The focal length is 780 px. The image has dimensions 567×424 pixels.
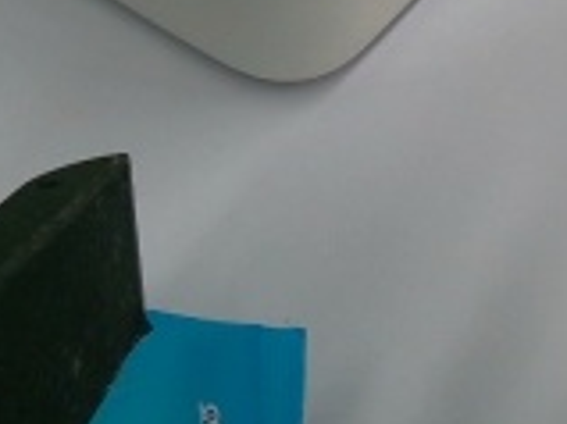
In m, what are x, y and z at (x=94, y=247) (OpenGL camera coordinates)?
(-0.020, -0.004, -0.090)

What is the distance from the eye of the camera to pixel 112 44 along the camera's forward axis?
27.6cm

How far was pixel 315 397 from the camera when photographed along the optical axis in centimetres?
21.4

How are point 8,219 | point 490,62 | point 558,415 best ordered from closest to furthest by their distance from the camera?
point 8,219 < point 558,415 < point 490,62

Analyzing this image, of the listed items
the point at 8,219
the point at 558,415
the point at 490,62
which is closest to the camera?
the point at 8,219

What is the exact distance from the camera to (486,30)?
0.872 feet

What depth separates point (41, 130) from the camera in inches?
10.30

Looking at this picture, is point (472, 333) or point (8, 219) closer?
point (8, 219)

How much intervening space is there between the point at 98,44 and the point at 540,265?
0.548 ft

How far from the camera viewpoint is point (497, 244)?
0.228m

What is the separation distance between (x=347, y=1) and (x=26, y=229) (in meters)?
0.161

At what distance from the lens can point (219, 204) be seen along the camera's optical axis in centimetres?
24.4

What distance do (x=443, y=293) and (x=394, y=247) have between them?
0.020 m

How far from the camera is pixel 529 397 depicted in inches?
8.18

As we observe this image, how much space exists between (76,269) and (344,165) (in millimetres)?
167

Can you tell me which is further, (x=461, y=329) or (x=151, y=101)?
(x=151, y=101)

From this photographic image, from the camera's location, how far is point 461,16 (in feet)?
0.884

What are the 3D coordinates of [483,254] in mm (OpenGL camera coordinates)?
(60, -13, -227)

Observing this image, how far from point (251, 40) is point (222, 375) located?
0.350ft

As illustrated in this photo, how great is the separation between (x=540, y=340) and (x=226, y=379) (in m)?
0.093

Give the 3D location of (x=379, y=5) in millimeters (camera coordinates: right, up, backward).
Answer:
(31, 66, -240)

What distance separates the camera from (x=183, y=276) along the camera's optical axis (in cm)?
23.4

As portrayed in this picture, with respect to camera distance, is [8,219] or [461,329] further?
[461,329]
